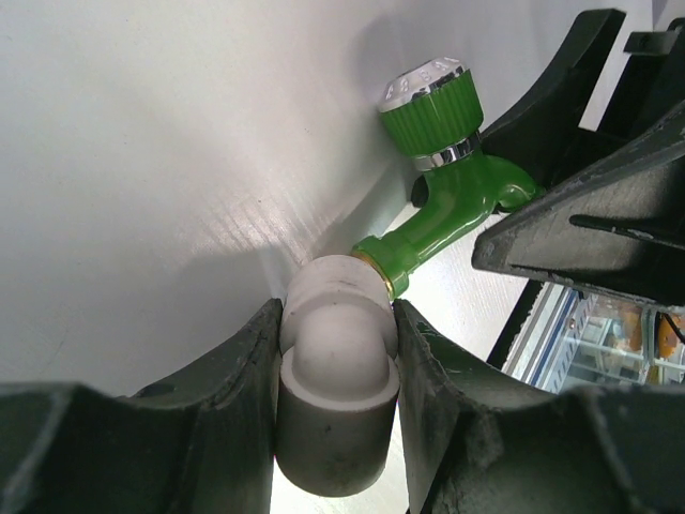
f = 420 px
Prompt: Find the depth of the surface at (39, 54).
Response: 9.6 centimetres

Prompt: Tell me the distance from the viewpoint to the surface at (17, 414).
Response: 3.4 centimetres

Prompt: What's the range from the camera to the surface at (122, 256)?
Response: 11.4 centimetres

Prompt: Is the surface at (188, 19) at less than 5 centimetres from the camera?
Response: no

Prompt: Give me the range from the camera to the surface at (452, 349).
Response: 9.8 centimetres

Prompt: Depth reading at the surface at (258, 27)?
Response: 13.4 centimetres

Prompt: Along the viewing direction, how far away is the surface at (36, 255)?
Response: 10.0 centimetres

